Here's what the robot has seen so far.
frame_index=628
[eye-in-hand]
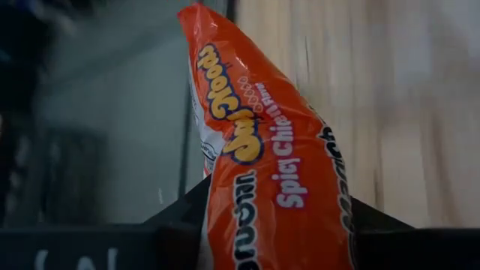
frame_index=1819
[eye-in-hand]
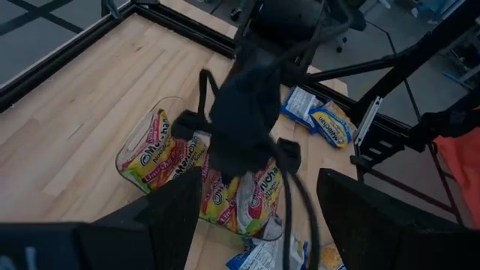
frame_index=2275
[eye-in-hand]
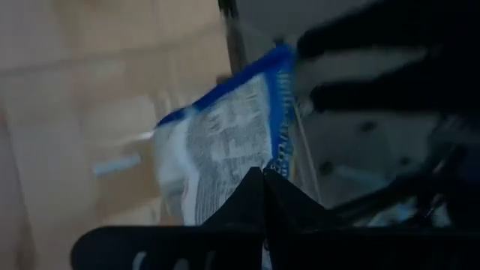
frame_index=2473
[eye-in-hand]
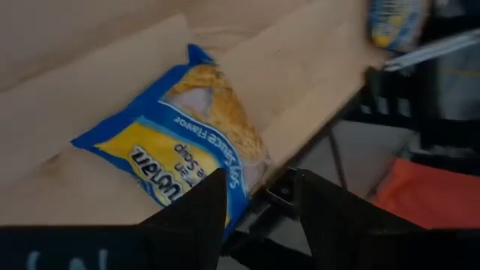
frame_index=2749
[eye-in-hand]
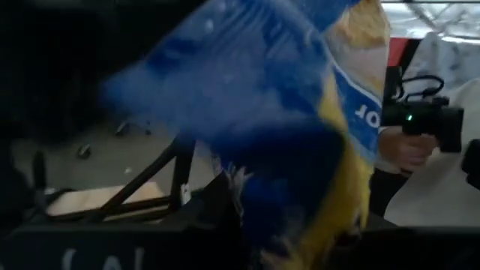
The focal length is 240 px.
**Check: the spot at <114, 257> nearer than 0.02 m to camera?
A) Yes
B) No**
B

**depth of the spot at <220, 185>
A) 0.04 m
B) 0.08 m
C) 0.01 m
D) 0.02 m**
B

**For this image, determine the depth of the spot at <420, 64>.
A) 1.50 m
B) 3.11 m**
A

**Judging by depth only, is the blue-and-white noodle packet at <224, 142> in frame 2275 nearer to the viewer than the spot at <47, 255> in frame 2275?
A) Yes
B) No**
A

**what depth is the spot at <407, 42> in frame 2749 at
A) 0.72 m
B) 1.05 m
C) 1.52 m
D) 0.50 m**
C

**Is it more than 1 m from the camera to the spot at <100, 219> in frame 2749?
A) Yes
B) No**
B

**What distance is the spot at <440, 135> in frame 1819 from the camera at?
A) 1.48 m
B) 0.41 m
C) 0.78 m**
C

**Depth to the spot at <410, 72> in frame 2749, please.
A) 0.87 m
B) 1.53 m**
B

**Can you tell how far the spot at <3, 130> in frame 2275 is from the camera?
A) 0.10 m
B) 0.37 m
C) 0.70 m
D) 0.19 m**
D

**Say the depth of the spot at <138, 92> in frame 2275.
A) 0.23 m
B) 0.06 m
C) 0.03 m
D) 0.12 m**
A

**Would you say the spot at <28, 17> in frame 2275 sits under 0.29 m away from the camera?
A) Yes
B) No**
A

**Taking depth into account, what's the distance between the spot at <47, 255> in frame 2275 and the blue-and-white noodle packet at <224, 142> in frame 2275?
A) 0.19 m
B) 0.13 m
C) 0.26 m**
A

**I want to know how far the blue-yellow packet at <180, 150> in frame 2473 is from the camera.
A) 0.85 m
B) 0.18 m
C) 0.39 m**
B

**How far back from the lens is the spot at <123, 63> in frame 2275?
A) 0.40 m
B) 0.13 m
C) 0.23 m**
C

